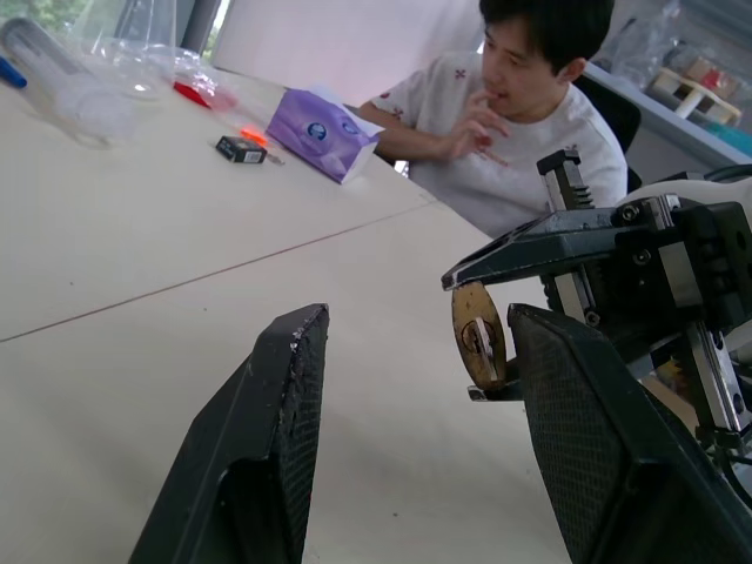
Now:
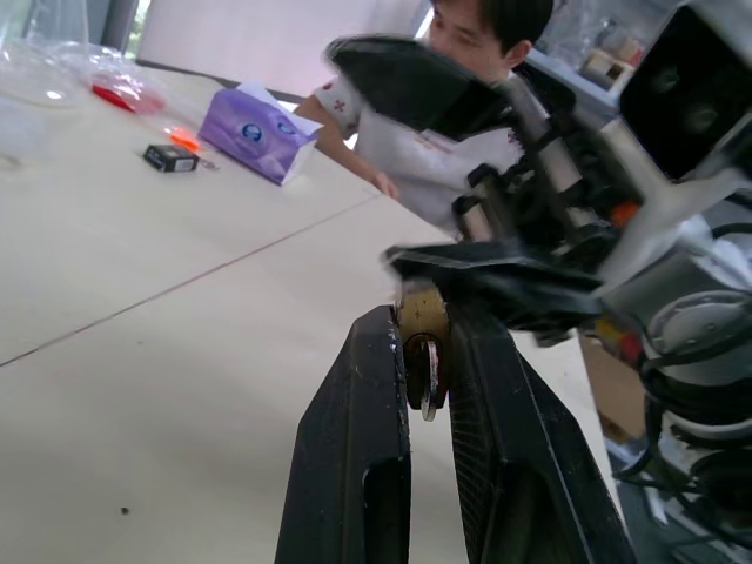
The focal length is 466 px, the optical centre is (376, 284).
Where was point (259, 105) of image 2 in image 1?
[325, 105]
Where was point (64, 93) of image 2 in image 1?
[149, 87]
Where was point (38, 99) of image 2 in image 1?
[127, 90]
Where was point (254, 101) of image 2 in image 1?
[321, 101]
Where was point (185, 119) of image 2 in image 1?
[254, 117]
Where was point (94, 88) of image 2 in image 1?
[175, 85]
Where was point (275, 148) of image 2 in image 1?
[338, 147]
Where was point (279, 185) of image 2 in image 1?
[338, 183]
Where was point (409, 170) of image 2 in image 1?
[464, 181]
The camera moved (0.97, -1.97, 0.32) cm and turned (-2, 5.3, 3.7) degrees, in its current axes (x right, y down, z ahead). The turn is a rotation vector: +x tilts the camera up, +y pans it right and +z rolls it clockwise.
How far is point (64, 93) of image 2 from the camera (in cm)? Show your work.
In image 1: (149, 87)
Lens distortion: small
With the camera's turn undone = (149, 87) rotated by (2, -5.3, -3.7) degrees = (75, 74)
Shift in y = 74 - 93 = -19 px
Pixels from centre = 74 - 284 = -210 px
Depth = (focal length * move down - pixels from centre * move ahead) / shift = (466 * (-1.97) - (-210) * 0.32) / (-19) = (-918.02 - (-67.2)) / (-19) = -850.82 / (-19) = 44.8 cm
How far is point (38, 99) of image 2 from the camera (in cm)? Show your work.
In image 1: (127, 90)
Lens distortion: small
With the camera's turn undone = (127, 90) rotated by (2, -5.3, -3.7) degrees = (50, 78)
Shift in y = 78 - 99 = -21 px
Pixels from centre = 78 - 284 = -206 px
Depth = (focal length * move down - pixels from centre * move ahead) / shift = (466 * (-1.97) - (-206) * 0.32) / (-21) = (-918.02 - (-65.92)) / (-21) = -852.1 / (-21) = 40.6 cm
